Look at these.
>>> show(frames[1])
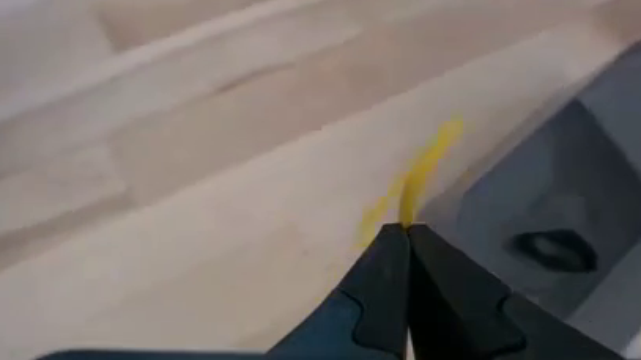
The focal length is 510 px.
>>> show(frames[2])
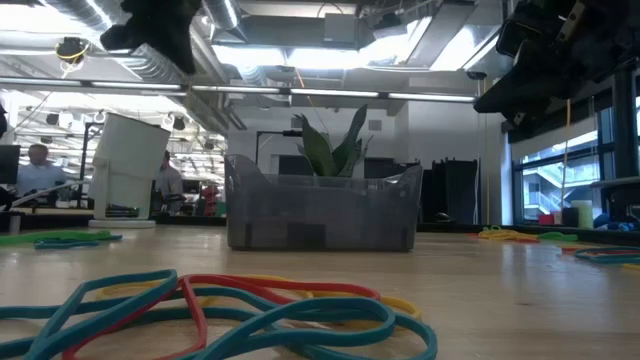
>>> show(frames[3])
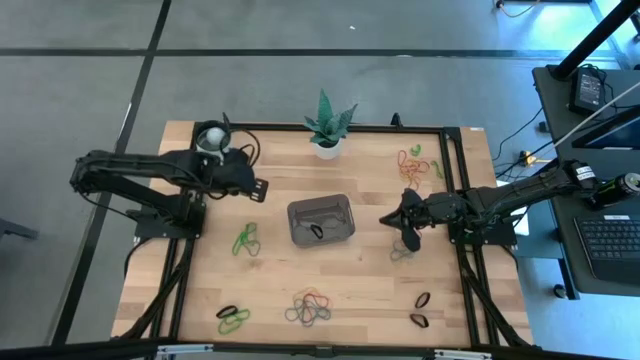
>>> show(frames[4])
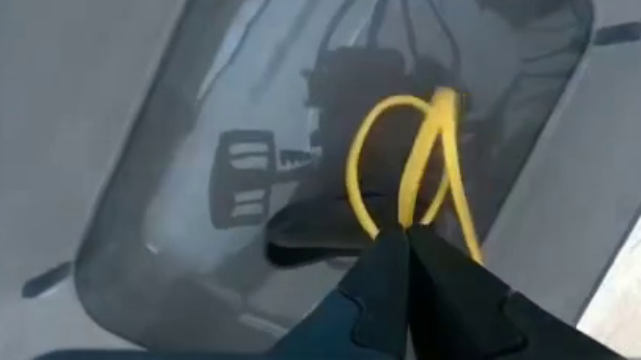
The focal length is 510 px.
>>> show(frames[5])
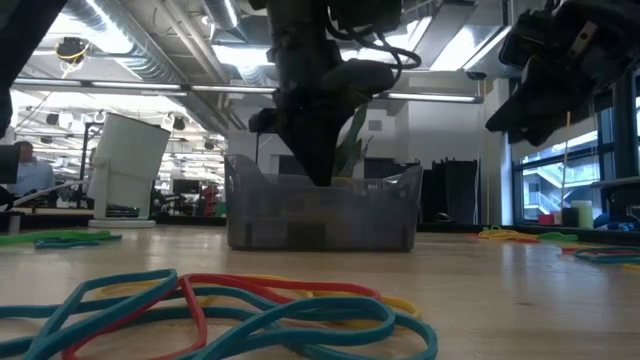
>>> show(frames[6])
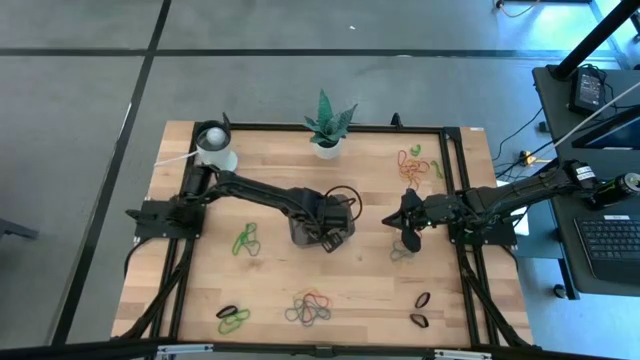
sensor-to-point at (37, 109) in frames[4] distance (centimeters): 16.8
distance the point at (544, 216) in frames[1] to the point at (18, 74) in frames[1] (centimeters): 34.9
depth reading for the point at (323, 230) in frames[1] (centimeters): 32.3
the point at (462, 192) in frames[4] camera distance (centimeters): 15.6
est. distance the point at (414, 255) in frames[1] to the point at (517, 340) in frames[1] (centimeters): 3.0
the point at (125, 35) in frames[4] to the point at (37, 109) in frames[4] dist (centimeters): 3.8
